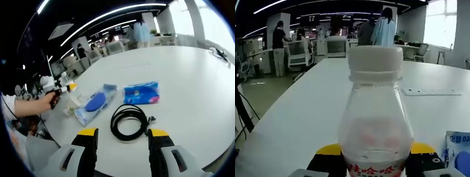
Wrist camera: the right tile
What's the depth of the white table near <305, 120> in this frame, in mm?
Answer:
275 mm
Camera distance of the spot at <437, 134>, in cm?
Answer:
20.2 cm
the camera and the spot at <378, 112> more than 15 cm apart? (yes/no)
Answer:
no
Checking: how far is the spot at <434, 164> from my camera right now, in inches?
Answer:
2.1 in
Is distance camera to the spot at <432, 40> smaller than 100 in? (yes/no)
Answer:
no
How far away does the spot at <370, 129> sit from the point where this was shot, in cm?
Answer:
6.5 cm
